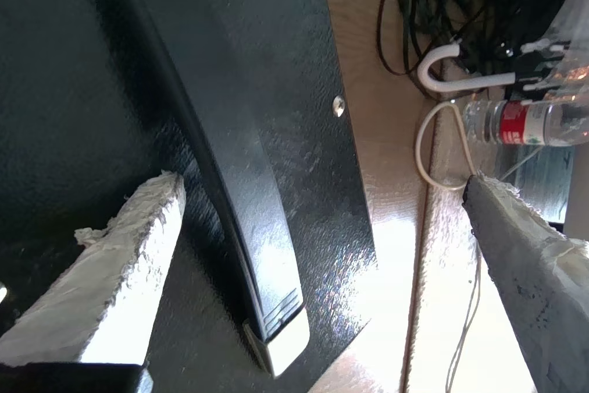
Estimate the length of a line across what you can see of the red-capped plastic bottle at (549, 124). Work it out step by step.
Real size ≈ 5.3 cm
Edges: (549, 145), (551, 103)
Apparent size = sqrt((551 - 549)^2 + (145 - 103)^2) = 42 px
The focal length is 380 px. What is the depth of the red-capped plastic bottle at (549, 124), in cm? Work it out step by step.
Distance = focal length * real size / apparent size = 380 * 5.3 / 42 = 48.0 cm
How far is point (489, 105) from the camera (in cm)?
54.9
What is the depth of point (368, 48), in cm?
39.5
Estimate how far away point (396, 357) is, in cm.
55.3
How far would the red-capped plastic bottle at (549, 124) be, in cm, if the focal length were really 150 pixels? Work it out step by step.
Distance = focal length * real size / apparent size = 150 * 5.3 / 42 = 18.9 cm
